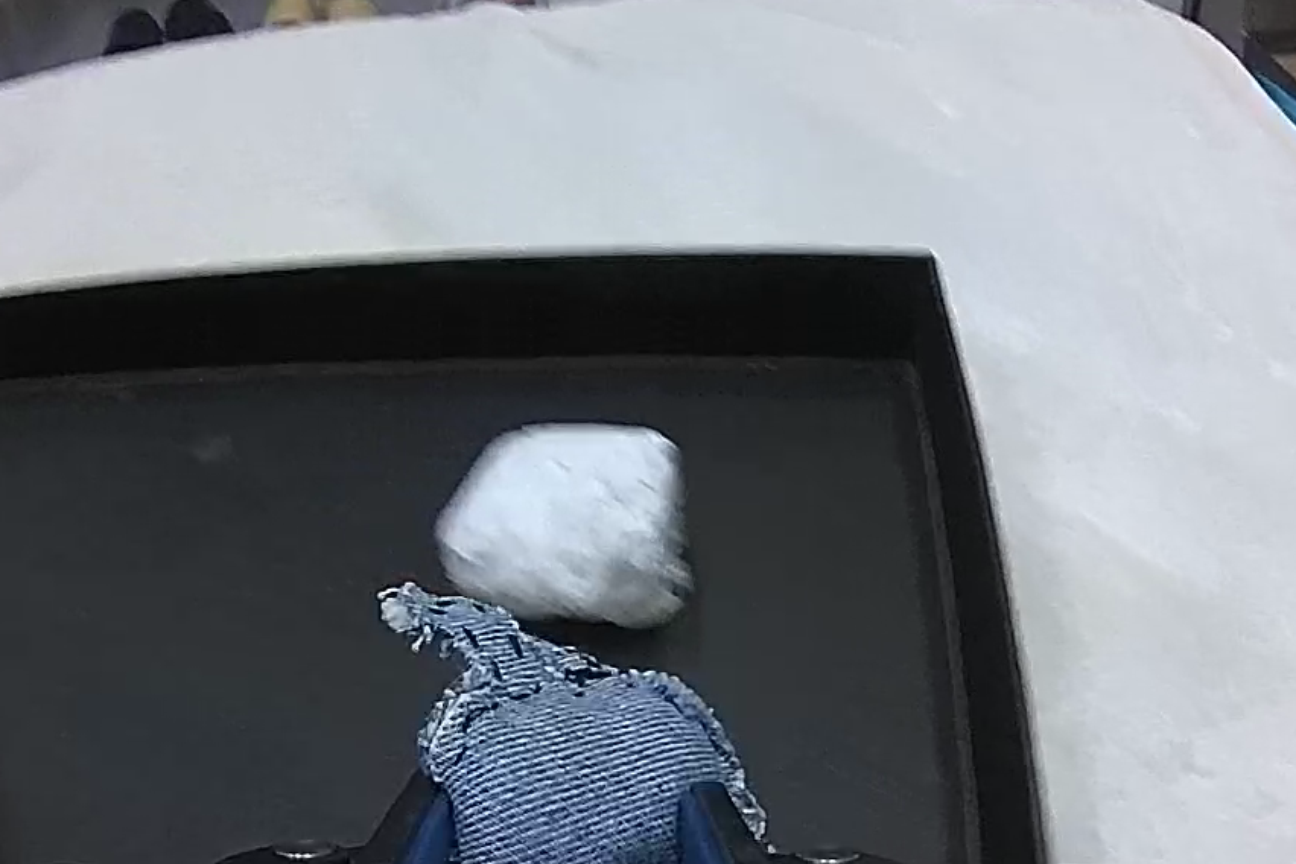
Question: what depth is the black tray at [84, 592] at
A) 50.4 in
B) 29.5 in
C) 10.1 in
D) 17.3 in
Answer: C

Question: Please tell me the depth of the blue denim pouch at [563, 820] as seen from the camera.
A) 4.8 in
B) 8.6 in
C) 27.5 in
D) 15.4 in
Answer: A

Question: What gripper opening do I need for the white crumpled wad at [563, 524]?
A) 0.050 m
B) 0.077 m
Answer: A

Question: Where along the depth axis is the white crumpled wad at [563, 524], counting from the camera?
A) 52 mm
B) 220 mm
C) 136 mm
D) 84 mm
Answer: B

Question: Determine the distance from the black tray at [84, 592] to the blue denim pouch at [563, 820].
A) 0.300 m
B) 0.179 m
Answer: B

